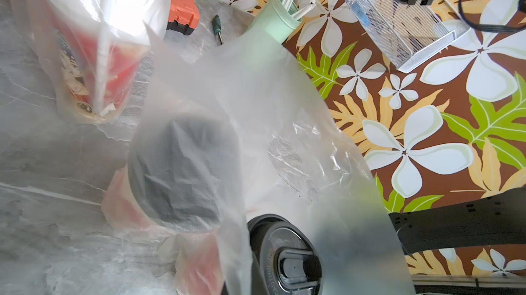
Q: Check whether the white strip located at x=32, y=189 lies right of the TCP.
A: No
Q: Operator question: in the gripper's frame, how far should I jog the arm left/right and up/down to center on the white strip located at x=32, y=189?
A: Left 23.2 cm and down 4.5 cm
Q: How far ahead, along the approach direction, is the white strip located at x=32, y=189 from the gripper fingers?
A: 11.5 cm
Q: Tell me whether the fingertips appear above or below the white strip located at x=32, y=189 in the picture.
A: Below
